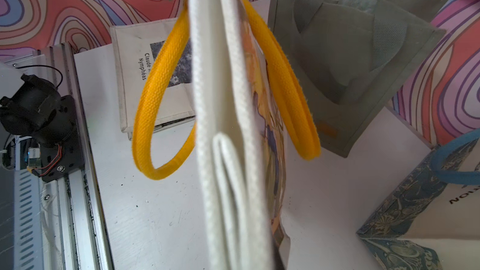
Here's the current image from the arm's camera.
camera-to-bag @ [353, 39] distance: 0.327 m.
Gripper-view vertical move to the bag @ [353, 39]: Up.
the bag @ [353, 39] side-to-side offset from the jaws: Right 0.160 m.
